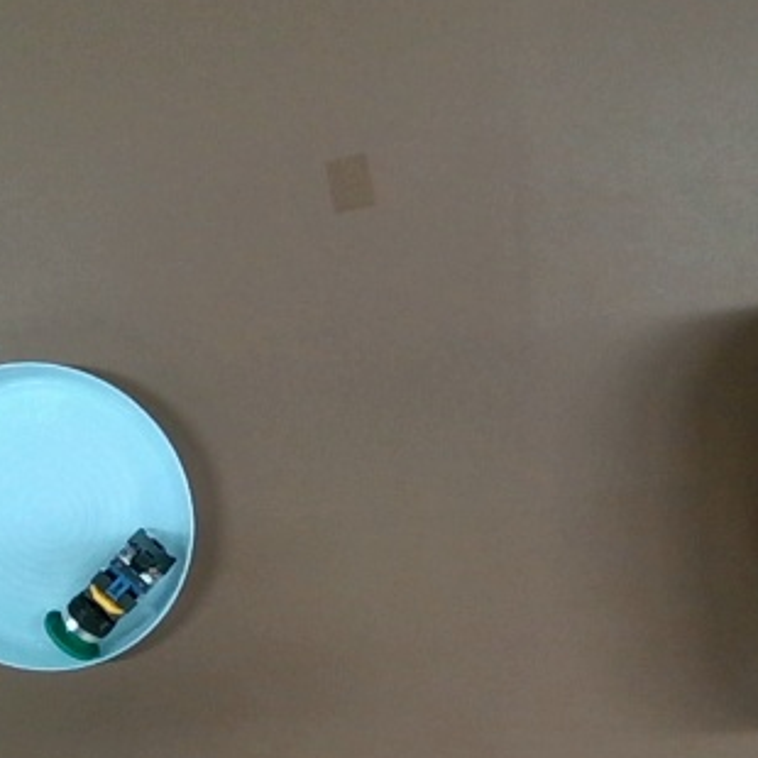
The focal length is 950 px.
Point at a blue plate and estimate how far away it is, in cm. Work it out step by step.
Location: (28, 470)
Endpoints: (40, 365), (40, 668)
Size in pixels = 668 − 365 = 303 px
True size ≈ 18.2 cm
Distance = focal length × true size / size in pixels = 950 × 18.2 / 303 = 57.1 cm
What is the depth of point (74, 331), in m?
0.555
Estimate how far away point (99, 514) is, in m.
0.571
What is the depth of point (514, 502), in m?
0.563
